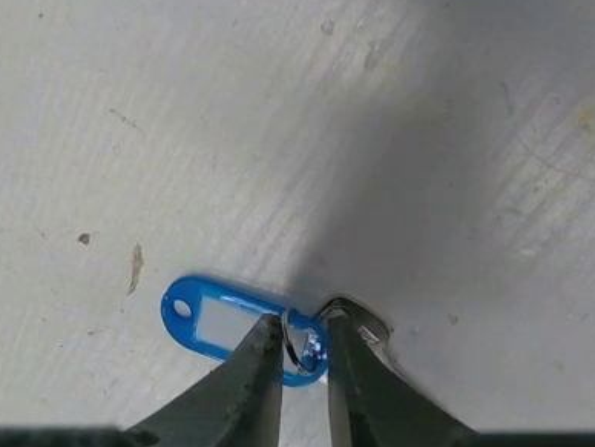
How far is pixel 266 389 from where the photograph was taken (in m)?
0.098

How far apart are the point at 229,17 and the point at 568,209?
0.089 m

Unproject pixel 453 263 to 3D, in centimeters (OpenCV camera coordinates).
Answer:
(3.8, 1.0, 14.6)

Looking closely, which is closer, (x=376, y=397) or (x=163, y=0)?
(x=376, y=397)

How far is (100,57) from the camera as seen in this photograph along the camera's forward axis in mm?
149

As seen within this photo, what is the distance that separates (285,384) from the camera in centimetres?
16.3

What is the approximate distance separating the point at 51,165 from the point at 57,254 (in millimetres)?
26

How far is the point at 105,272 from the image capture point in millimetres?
168

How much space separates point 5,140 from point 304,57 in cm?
8.5

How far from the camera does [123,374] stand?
178 millimetres

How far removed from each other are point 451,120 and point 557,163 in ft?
0.084

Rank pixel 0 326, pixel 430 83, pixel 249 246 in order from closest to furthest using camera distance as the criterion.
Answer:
pixel 430 83 → pixel 249 246 → pixel 0 326

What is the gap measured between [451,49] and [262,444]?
0.316ft

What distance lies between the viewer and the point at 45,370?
7.27 inches

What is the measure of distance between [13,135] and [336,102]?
3.45 inches

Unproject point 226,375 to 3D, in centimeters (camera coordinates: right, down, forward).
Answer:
(-1.2, 2.6, 10.0)

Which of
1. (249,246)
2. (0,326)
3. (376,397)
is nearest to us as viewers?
(376,397)

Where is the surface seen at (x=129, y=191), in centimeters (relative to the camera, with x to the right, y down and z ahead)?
(-4.4, -0.8, 15.9)

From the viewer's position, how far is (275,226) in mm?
153

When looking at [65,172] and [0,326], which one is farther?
[0,326]

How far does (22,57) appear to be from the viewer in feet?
0.504

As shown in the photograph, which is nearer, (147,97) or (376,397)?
(376,397)

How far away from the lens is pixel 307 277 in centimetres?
15.5
